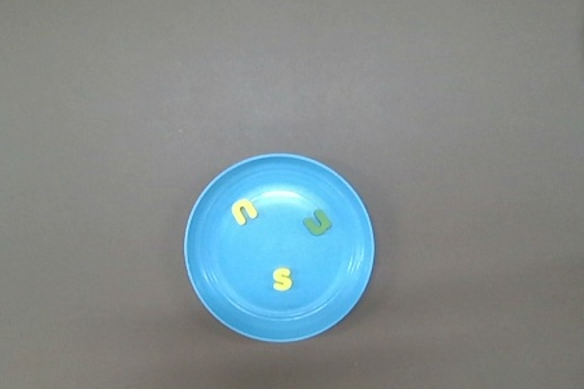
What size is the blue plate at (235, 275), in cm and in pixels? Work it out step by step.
Physical span ≈ 19.8 cm
Opposite edges: (226, 326), (331, 169)
Apparent span = √((331 - 226)² + (326 - 169)²) = 189 px
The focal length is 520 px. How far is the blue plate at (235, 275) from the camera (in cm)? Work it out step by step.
Distance = focal length · physical span / apparent span = 520 · 19.8 / 189 = 54.5 cm
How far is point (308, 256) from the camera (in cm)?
55.4
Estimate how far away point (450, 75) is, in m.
0.539
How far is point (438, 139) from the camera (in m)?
0.546
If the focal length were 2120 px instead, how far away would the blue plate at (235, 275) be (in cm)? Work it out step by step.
Distance = focal length · physical span / apparent span = 2120 · 19.8 / 189 = 222.1 cm
